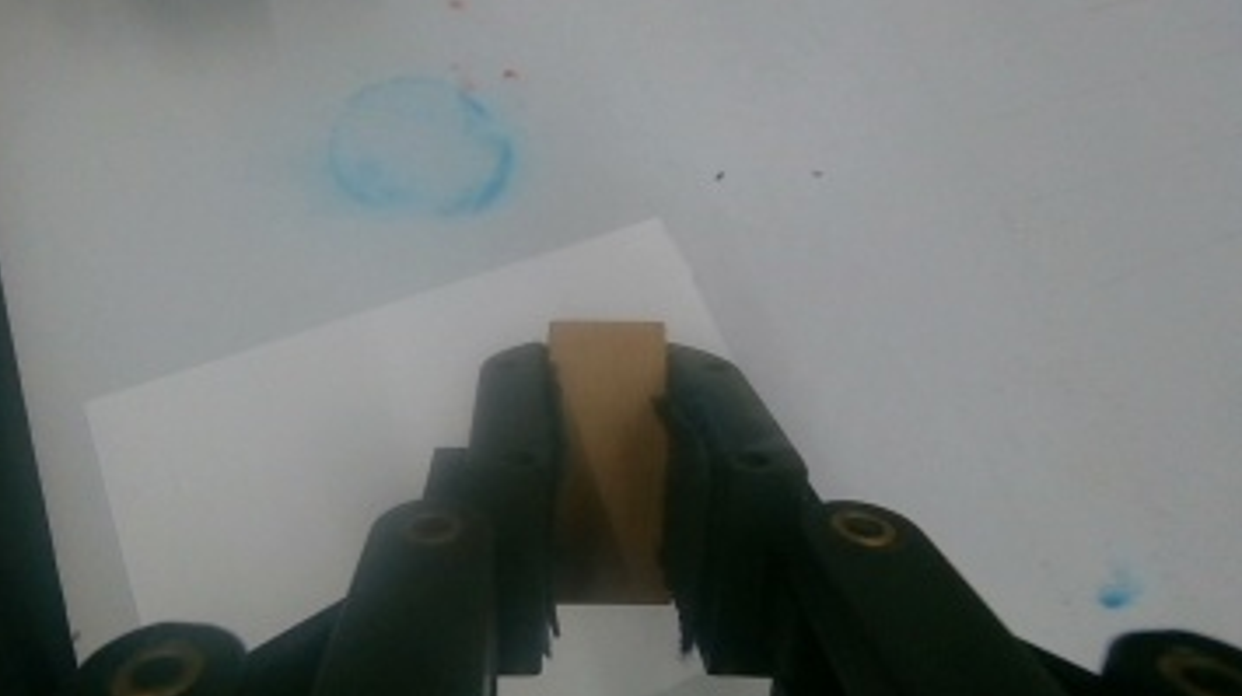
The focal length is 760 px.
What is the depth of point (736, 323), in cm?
19.7
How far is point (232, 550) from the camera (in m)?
0.163
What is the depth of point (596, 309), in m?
0.194
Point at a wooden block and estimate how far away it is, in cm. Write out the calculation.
Position in the image: (607, 459)
Opposite edges: (606, 321), (615, 605)
Apparent size = √((615 − 606)² + (605 − 321)²) = 284 px
Real size ≈ 3.7 cm
Depth = focal length × real size / apparent size = 760 × 3.7 / 284 = 9.9 cm
